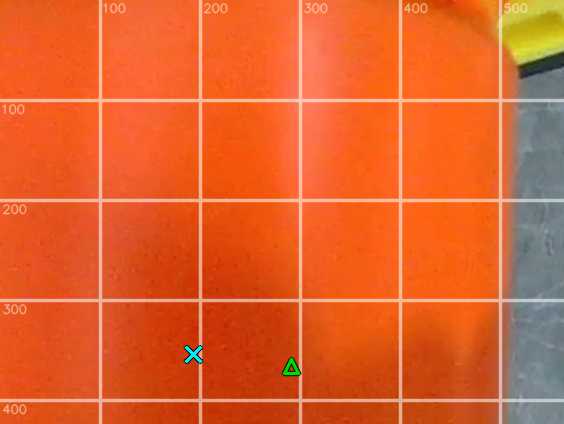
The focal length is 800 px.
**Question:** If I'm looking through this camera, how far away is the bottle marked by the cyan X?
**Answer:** about 5.0 centimetres

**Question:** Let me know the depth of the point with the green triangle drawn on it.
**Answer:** about 5.2 centimetres

